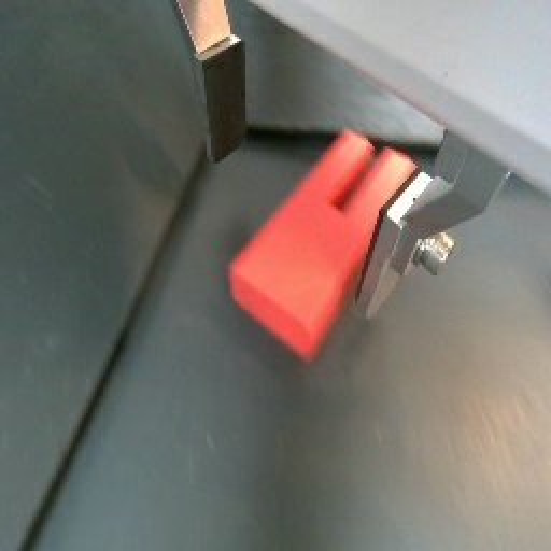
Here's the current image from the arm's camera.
Looking through the camera, the spot at (369, 145) is about 18.5cm away.
The picture puts the spot at (549, 209) at a depth of 17.8cm.
Of the pair the spot at (110, 138) and the spot at (186, 209), the one farther out is the spot at (186, 209).
The spot at (377, 341) sits 13.8cm from the camera.
